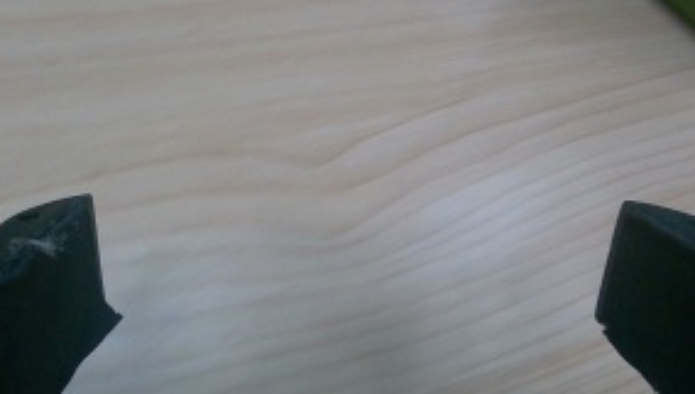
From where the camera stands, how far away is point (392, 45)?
203mm

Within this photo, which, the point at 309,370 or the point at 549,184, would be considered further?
the point at 549,184

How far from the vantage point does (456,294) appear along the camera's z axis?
0.484ft

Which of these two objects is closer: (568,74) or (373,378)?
(373,378)

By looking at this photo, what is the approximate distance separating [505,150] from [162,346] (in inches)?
4.80

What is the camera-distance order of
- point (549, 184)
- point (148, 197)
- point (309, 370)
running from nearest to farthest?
point (309, 370)
point (148, 197)
point (549, 184)

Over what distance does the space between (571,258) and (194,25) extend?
151mm

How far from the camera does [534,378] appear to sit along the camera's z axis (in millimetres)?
137

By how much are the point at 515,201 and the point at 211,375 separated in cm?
10.3

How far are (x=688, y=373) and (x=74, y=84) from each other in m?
0.18

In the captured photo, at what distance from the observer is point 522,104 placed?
0.633ft

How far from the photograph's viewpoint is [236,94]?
0.585 ft

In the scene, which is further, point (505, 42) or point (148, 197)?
point (505, 42)

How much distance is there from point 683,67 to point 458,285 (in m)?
0.14

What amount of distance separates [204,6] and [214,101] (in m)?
0.05

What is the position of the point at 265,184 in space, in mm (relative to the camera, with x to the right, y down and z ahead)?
(-25, -4, 160)

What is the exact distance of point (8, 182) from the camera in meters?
0.15

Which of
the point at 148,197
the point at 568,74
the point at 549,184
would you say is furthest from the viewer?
the point at 568,74

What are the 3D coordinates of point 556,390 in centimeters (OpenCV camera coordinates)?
(5.2, 4.8, 13.6)

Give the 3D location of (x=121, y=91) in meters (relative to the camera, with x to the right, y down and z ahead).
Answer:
(-0.076, -0.035, 0.172)

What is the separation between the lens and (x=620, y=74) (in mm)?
209

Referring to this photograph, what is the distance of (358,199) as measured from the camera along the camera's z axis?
16.1 centimetres

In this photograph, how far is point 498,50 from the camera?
0.21 meters
